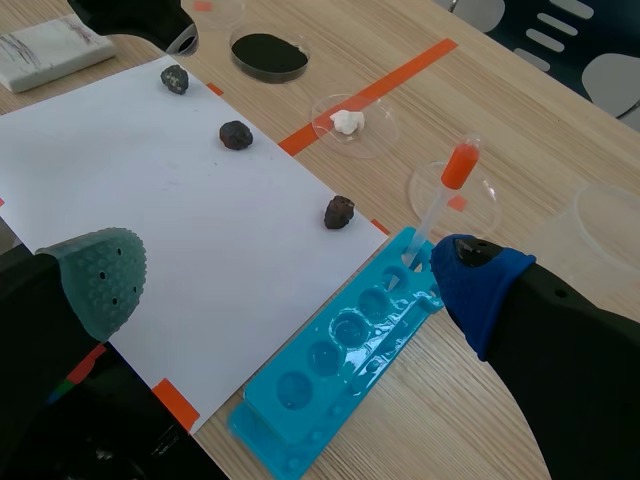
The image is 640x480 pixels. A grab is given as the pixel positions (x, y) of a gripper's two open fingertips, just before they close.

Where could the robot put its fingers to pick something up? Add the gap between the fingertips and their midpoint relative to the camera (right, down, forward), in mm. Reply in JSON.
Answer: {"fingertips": [[161, 93], [192, 75]], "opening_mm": 40, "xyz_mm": [-145, -150, 379]}

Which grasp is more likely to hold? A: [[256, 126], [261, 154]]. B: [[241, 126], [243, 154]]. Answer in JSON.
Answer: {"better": "B", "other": "slips"}

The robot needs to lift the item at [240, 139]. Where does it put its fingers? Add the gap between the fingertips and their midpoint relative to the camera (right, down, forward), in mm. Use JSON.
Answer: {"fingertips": [[215, 155], [251, 121]], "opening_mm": 55, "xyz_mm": [-85, -92, 359]}

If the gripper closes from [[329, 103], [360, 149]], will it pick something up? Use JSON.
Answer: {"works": true}

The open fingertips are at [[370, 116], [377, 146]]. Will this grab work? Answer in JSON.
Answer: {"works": false, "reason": "misses"}

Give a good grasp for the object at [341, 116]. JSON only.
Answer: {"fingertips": [[321, 129], [371, 119]]}

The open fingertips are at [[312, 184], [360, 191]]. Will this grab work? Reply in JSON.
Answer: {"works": false, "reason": "misses"}

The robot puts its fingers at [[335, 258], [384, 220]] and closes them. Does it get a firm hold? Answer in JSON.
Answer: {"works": false, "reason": "misses"}

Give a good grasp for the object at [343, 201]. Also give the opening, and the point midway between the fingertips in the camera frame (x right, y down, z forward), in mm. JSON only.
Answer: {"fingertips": [[312, 212], [363, 220]], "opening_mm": 44, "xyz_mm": [10, -18, 337]}

